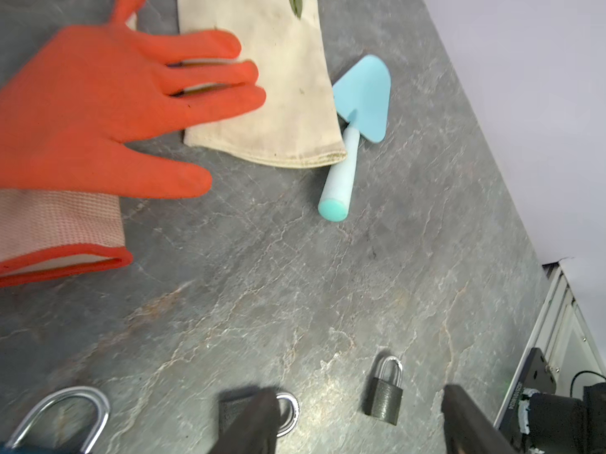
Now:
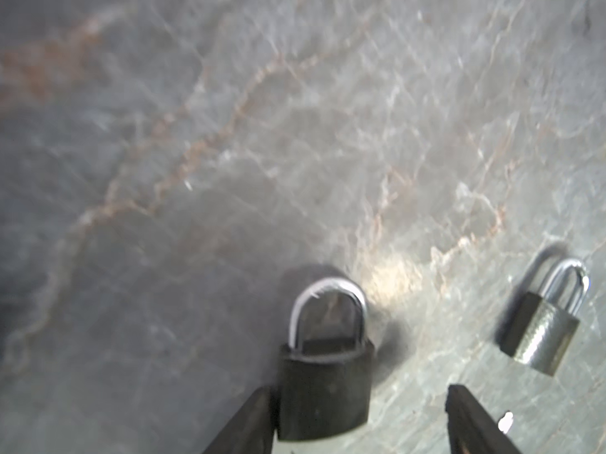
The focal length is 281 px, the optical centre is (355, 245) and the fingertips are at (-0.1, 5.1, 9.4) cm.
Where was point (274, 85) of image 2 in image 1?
[246, 299]
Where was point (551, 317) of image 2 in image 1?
[389, 390]
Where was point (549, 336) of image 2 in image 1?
[390, 402]
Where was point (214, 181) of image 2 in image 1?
[219, 342]
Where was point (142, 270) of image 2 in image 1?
[182, 391]
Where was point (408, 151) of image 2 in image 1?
[304, 316]
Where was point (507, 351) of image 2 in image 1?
[369, 414]
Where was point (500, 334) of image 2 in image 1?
[364, 405]
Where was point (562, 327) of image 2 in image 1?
[396, 395]
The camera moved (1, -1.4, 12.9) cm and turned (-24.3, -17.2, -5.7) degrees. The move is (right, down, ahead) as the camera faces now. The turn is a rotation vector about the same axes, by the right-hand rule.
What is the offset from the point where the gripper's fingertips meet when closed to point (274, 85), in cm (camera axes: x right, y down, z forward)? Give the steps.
In image 1: (246, 299)
Lens distortion: small, but non-square pixels can throw off triangulation
Depth ≈ 8.2 cm
Right of the camera ≈ -2.4 cm
Down from the camera ≈ -4.3 cm
From the fingertips = (right, down, depth) - fingertips = (-2.4, -4.3, 8.2) - (-0.1, 5.1, 9.4) = (-2.3, -9.4, -1.2) cm
Between the fingers? no
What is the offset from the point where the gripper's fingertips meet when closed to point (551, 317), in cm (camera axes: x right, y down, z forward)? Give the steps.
In image 1: (389, 390)
Lens distortion: small
Corrected for the turn = (389, 390) rotated by (24.3, 17.2, 5.7) degrees = (463, 271)
Parallax in x = 463 - 551 = -88 px
Pixels from centre = 463 - 355 = 108 px
Depth = (focal length * move right - pixels from centre * move ahead) / parallax = (281 * 1 - 108 * 12.9) / (-88) = (281 - 1393.2) / (-88) = -1112.2 / (-88) = 12.6 cm
Right of the camera ≈ 8.8 cm
Down from the camera ≈ 3.0 cm
From the fingertips = (right, down, depth) - fingertips = (8.8, 3.0, 12.6) - (-0.1, 5.1, 9.4) = (8.9, -2.1, 3.2) cm
Between the fingers? no
